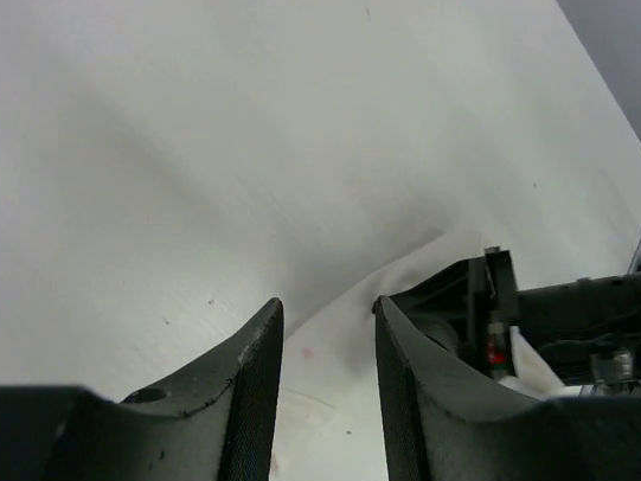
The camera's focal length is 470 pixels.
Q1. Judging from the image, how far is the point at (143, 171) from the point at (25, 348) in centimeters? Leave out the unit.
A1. 11.7

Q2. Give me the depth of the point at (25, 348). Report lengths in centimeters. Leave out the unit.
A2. 24.1

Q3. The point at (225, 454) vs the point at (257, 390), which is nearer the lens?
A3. point at (225, 454)

